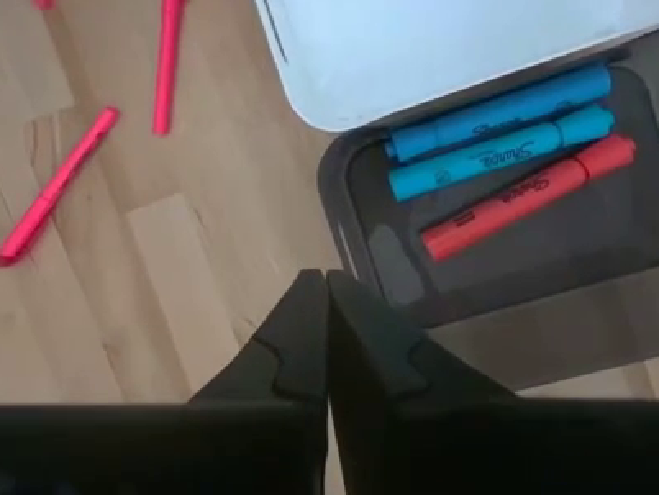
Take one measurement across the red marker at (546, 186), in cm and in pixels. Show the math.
True span ≈ 12.4 cm
Edges: (426, 250), (634, 141)
Span in pixels = √((634 - 426)² + (250 - 141)²) = 235 px
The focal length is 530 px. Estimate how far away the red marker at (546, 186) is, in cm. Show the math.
Depth = focal length × true span / span in pixels = 530 × 12.4 / 235 = 28.0 cm
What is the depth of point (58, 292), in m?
0.36
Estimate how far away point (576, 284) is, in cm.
31.3
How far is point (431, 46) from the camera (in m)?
0.31
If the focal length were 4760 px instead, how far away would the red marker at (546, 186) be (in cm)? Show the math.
Depth = focal length × true span / span in pixels = 4760 × 12.4 / 235 = 251.2 cm
